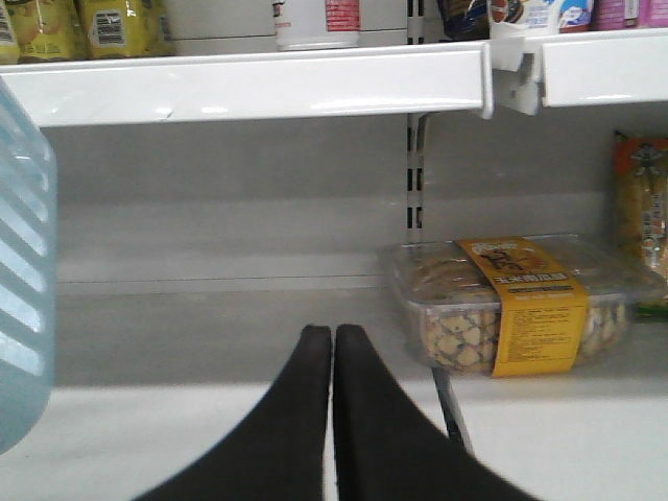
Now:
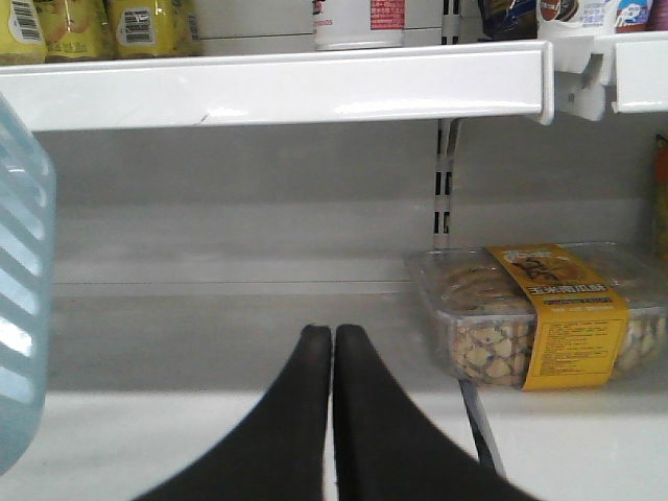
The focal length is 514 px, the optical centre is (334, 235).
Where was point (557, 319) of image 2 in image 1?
[521, 307]
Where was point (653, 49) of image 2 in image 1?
[580, 47]
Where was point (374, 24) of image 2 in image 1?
[330, 26]
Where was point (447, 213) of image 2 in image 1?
[419, 208]
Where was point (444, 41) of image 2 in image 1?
[409, 41]
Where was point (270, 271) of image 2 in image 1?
[250, 269]
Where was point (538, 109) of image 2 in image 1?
[479, 104]
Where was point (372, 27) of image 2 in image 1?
[328, 29]
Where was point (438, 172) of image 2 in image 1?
[410, 169]
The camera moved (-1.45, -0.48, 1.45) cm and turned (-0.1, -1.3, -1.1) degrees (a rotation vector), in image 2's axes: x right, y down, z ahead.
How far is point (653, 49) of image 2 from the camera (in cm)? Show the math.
In image 1: (580, 47)
Lens distortion: small
Corrected for the turn = (580, 47) rotated by (0.1, 1.3, 1.1) degrees = (598, 49)
Shift in x = 598 − 653 = -55 px
Pixels from centre = 598 − 334 = 264 px
Depth = (focal length × move right − pixels from centre × move ahead) ÷ shift = (514 × (-1.45) − 264 × 1.45) ÷ (-55) = (-745.3 − 382.8) ÷ (-55) = -1128.1 ÷ (-55) = 20.5 cm
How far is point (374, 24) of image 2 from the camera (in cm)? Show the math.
In image 1: (330, 26)
Lens distortion: small
Corrected for the turn = (330, 26) rotated by (0.1, 1.3, 1.1) degrees = (346, 25)
Shift in x = 346 − 374 = -28 px
Pixels from centre = 346 − 334 = 12 px
Depth = (focal length × move right − pixels from centre × move ahead) ÷ shift = (514 × (-1.45) − 12 × 1.45) ÷ (-28) = (-745.3 − 17.4) ÷ (-28) = -762.7 ÷ (-28) = 27.2 cm
